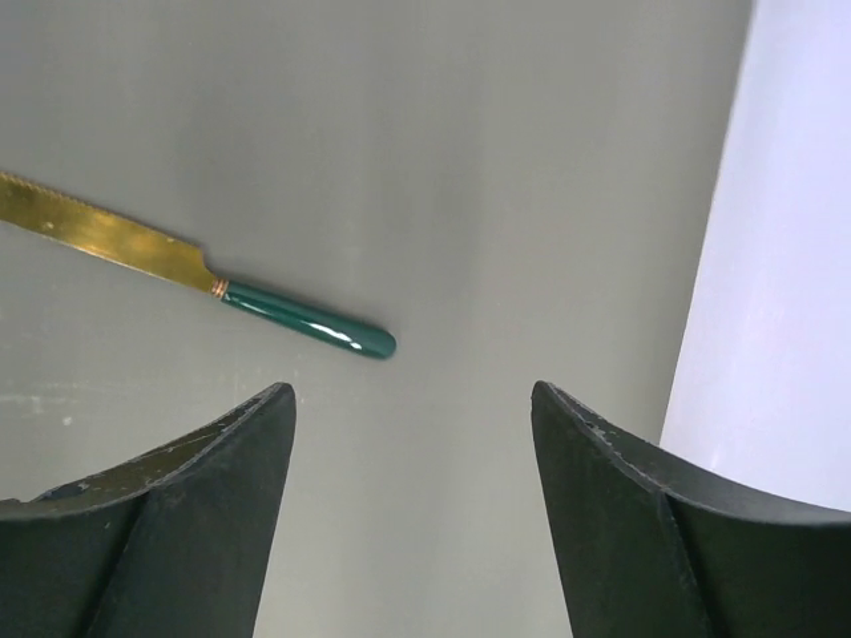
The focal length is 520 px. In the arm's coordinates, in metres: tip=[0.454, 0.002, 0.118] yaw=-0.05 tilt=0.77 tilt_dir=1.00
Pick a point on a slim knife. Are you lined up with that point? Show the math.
Slim knife: at (84, 226)
Going straight down, the gripper lands at: (321, 325)
Error right in the picture ≈ -0.084 m
Error up in the picture ≈ 0.044 m
Picture right, in the arm's axes = (cos(yaw), sin(yaw)) = (cos(-0.05), sin(-0.05)) = (0.999, -0.050)
Picture up, in the arm's axes = (-sin(yaw), cos(yaw)) = (0.050, 0.999)
Move = error right × picture right + error up × picture up = -0.084 × (0.999, -0.050) + 0.044 × (0.050, 0.999) = (-0.082, 0.048) m
New position = tip + move = (0.454, 0.002) + (-0.082, 0.048) = (0.372, 0.050) m
Distance to move = √((-0.082)² + 0.048²) = 0.095 m
Lined up (within 0.02 m)? 0.095 ≥ 0.02, so no
